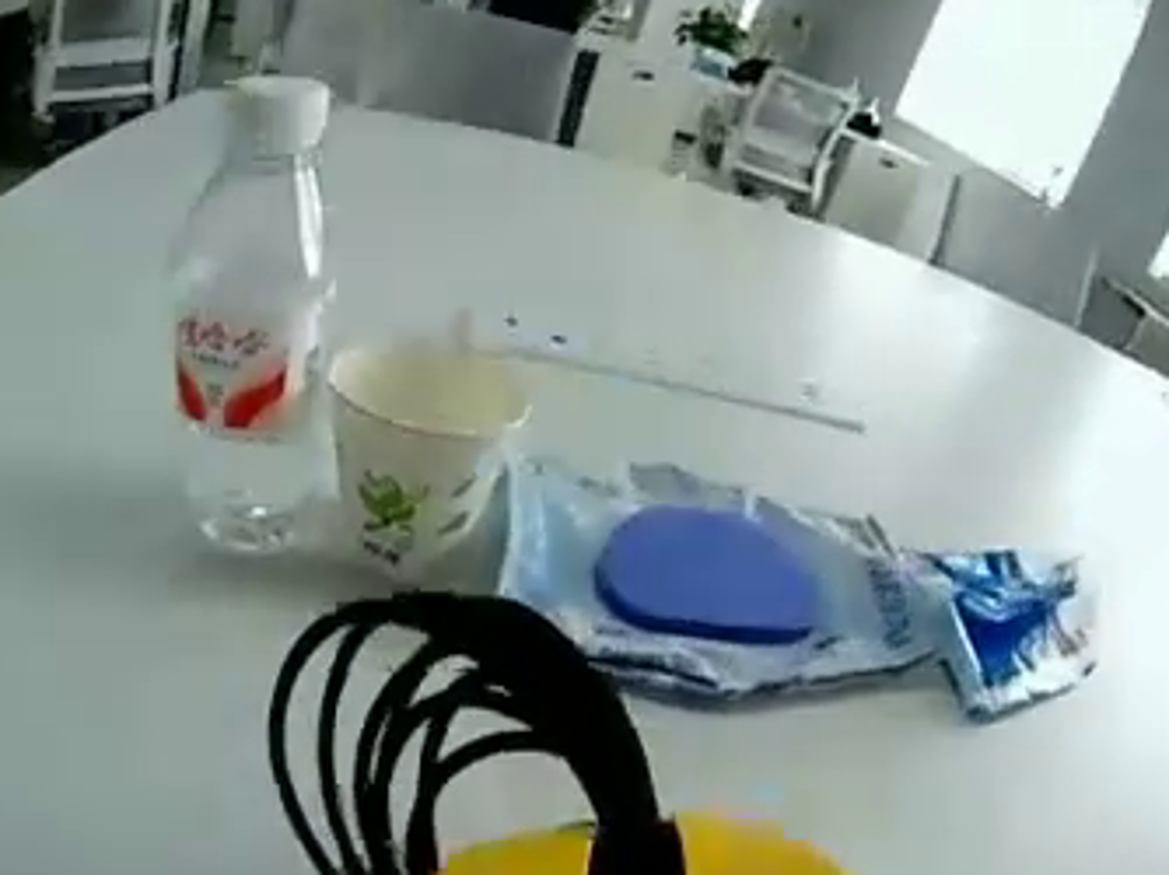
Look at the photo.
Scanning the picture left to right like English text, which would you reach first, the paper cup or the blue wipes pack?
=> The paper cup
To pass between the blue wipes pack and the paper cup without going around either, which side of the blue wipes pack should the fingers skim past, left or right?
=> Left
